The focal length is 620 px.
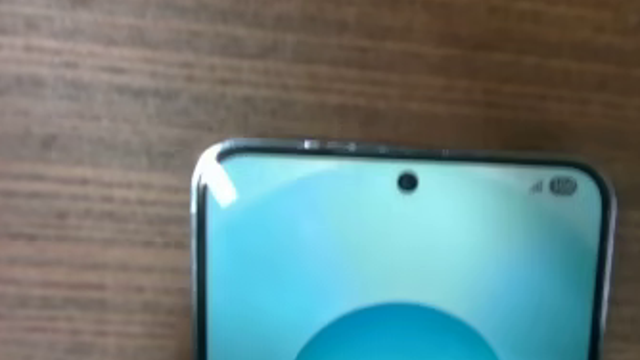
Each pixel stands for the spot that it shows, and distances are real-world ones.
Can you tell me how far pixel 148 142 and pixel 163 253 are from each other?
2.1cm

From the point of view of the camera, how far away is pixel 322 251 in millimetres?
110

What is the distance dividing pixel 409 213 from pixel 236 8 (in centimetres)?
4.8

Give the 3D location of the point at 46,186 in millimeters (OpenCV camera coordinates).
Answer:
(-49, 2, 122)

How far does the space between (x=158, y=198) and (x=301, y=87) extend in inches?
1.31

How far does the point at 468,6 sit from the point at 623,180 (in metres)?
0.043

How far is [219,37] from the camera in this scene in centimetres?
11.7

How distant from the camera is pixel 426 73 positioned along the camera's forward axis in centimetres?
11.2

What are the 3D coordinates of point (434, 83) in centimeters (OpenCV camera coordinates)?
(2.1, -1.8, 11.2)

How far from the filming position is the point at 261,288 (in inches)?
4.39

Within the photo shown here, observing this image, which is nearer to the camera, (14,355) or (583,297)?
(583,297)

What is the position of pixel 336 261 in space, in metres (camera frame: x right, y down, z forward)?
(0.003, 0.014, 0.110)

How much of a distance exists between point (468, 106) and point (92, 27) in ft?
0.223

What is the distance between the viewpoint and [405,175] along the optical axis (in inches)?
4.22

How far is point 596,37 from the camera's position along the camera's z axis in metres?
0.109

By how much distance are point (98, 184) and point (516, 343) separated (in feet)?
0.265

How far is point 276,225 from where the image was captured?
0.363 feet

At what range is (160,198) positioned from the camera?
0.393ft

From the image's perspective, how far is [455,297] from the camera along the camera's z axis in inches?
4.21
